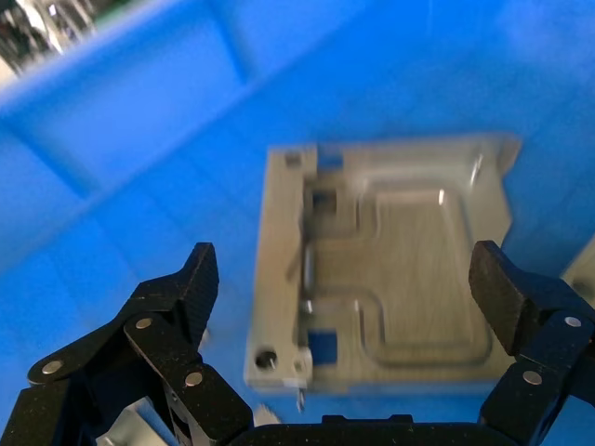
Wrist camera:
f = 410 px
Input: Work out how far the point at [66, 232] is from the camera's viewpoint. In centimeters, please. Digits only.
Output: 41.3
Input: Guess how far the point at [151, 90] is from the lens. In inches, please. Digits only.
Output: 16.1
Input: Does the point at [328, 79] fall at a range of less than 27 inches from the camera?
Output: Yes
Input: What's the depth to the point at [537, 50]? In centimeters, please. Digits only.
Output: 41.4
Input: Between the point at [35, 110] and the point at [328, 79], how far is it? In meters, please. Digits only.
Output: 0.288
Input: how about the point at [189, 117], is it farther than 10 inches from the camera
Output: Yes
